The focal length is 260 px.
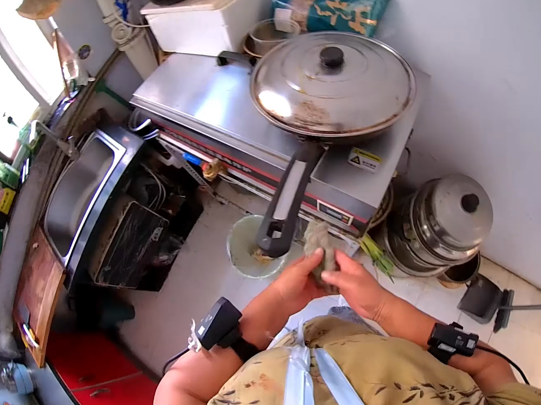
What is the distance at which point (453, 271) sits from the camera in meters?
1.057

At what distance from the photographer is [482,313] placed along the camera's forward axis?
97.6 centimetres

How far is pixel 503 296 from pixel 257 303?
151.7cm

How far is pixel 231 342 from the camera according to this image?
297mm

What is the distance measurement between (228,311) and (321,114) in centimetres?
30.6

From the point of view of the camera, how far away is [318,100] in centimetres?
37.4

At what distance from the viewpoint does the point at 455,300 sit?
108.3 cm

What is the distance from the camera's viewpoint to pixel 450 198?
1.962 feet

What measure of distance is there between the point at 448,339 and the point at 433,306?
1177 millimetres

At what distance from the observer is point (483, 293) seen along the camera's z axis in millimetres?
1023

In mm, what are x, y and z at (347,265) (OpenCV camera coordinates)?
(115, 97, 367)

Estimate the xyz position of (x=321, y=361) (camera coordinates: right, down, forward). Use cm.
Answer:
(4.8, 17.5, 23.7)

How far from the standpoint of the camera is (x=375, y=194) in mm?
415

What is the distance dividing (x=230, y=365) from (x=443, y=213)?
2.124 ft

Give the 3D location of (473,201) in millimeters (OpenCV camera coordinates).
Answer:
(567, -6, 553)

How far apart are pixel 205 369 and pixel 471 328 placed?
1476mm

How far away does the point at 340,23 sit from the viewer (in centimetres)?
47.1

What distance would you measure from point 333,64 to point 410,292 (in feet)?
3.914
